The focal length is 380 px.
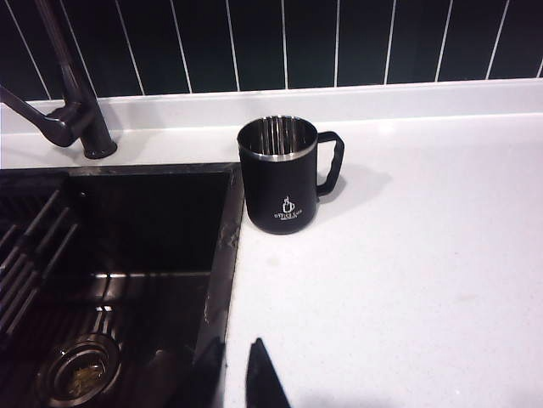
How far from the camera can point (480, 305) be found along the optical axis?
0.358 metres

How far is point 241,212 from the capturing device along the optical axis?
475mm

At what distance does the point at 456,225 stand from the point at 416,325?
14.7 centimetres

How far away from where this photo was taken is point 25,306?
0.466 m

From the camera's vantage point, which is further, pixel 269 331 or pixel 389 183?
pixel 389 183

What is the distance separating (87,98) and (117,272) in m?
0.297

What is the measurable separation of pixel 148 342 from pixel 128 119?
356 millimetres

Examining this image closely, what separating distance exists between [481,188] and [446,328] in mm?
220

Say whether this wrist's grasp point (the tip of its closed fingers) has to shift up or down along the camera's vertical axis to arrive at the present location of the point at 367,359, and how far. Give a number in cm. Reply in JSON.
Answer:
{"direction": "down", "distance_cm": 9.5}

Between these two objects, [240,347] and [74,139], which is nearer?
[240,347]

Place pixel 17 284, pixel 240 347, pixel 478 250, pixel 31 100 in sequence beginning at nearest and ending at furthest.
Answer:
pixel 240 347
pixel 478 250
pixel 17 284
pixel 31 100

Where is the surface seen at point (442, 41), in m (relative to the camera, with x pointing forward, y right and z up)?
(0.563, 0.241, 0.234)

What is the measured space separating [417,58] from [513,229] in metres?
0.293

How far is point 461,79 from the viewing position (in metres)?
0.599

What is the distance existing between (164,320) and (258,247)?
0.263 meters

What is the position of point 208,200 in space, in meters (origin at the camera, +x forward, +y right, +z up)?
(0.568, -0.100, 0.004)

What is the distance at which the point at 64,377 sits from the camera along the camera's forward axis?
54.8 centimetres

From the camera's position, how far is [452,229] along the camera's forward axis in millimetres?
435

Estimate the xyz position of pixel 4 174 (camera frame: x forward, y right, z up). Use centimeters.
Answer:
(56.1, -39.4, 4.1)

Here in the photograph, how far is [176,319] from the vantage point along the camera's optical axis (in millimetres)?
602

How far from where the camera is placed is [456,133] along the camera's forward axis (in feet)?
1.934

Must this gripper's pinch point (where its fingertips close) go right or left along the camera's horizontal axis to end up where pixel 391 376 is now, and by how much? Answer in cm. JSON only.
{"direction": "right", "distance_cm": 10.2}

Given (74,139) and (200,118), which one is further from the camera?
(200,118)

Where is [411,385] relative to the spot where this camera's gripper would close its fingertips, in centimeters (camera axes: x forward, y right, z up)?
(21.2, 11.6, -10.7)

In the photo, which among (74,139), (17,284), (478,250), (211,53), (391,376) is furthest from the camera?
(211,53)

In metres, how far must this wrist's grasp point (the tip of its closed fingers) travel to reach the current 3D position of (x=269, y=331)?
0.270

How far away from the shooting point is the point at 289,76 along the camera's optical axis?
601 millimetres
